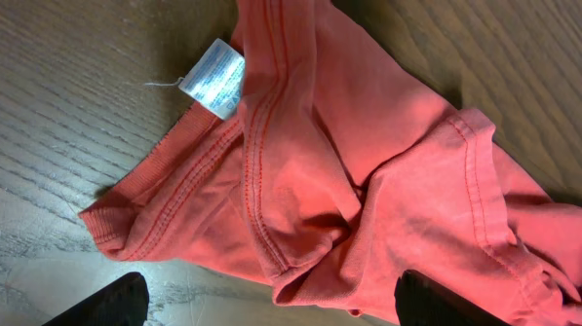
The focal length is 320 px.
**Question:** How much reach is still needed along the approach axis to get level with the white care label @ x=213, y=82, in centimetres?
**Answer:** 9.2

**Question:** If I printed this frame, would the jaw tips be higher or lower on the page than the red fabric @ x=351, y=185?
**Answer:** lower

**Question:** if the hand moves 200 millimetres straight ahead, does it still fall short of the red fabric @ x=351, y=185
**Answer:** no

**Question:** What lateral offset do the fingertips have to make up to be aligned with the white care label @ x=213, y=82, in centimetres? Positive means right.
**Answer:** -2.9

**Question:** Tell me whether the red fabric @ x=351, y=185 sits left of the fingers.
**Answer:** no

